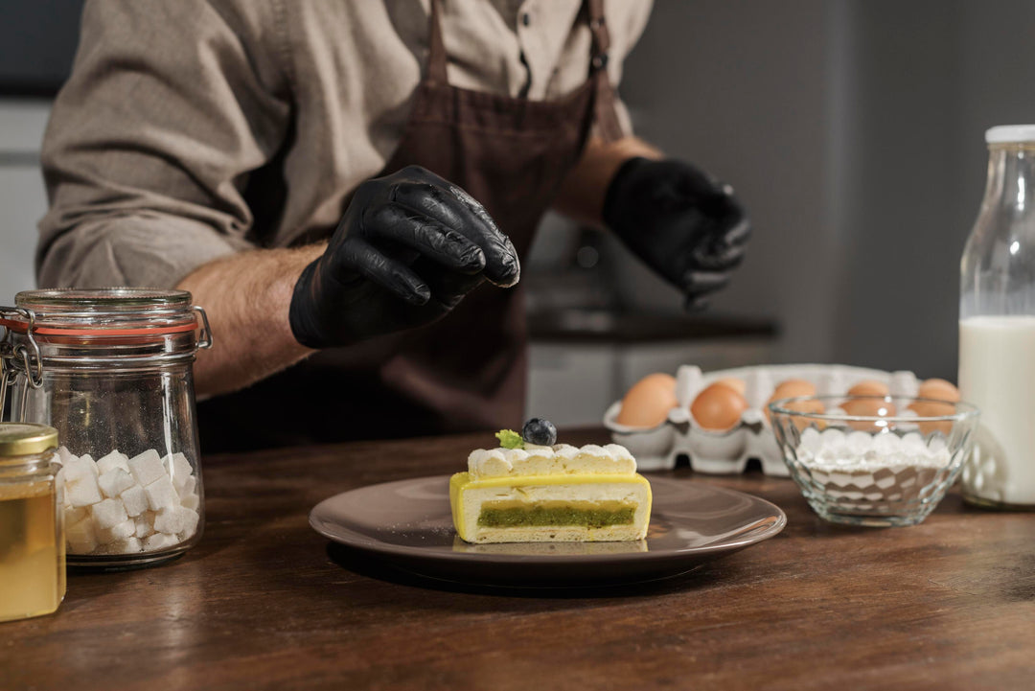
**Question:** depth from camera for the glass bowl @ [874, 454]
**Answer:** 1030 mm

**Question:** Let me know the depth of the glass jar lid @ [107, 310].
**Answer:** 887 mm

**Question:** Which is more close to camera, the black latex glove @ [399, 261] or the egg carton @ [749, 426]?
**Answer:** the black latex glove

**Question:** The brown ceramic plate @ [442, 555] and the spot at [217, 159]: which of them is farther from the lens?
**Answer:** the spot at [217, 159]

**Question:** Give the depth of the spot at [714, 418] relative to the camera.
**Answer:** 1191 mm

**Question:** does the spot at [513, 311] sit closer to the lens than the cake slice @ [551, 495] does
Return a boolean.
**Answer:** false

